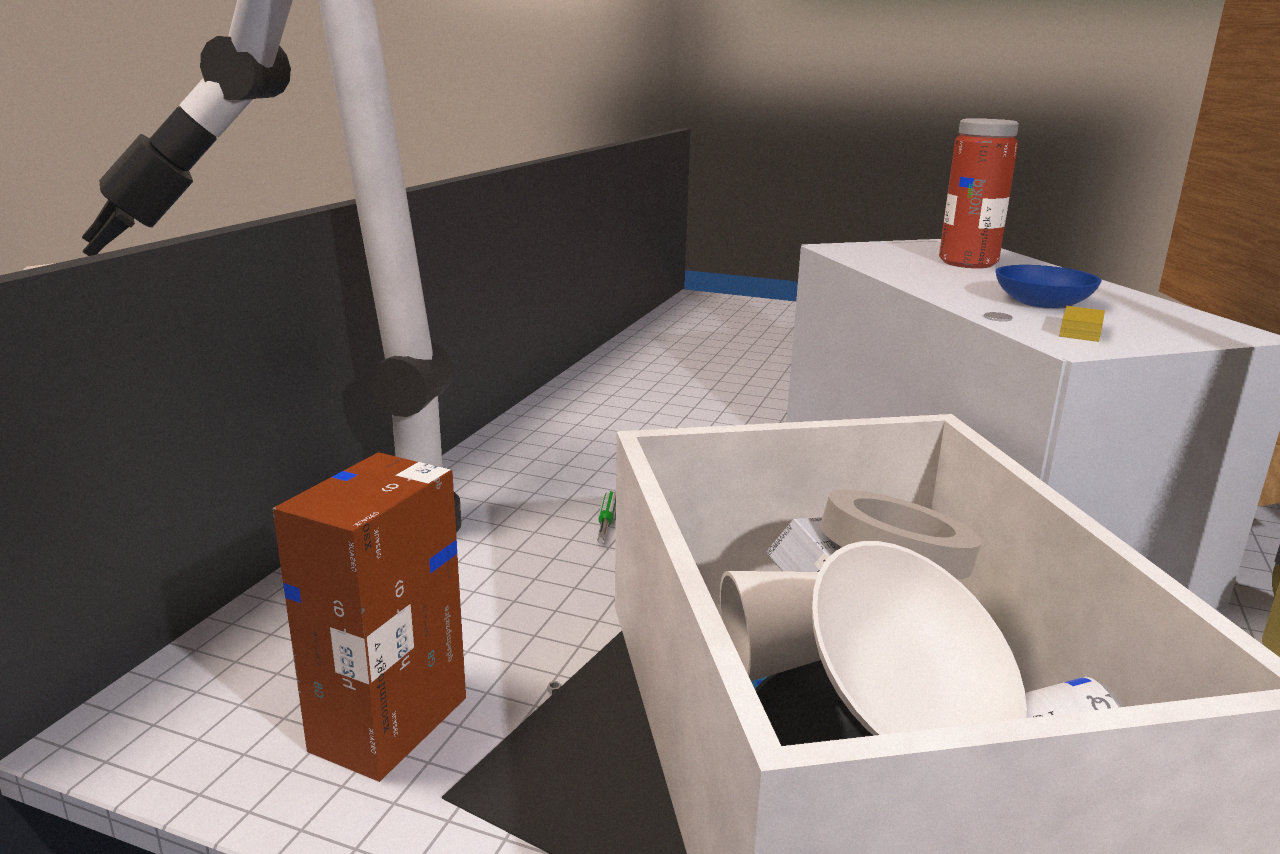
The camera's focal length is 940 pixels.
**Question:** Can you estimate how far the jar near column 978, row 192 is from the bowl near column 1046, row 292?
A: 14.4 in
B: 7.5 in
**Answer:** B

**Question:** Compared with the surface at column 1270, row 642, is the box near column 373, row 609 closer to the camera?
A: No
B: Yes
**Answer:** B

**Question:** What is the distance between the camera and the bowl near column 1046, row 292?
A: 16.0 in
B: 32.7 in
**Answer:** B

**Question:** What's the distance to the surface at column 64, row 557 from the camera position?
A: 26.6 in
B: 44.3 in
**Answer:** A

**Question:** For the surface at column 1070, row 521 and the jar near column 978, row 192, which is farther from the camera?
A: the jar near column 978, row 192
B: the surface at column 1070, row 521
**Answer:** A

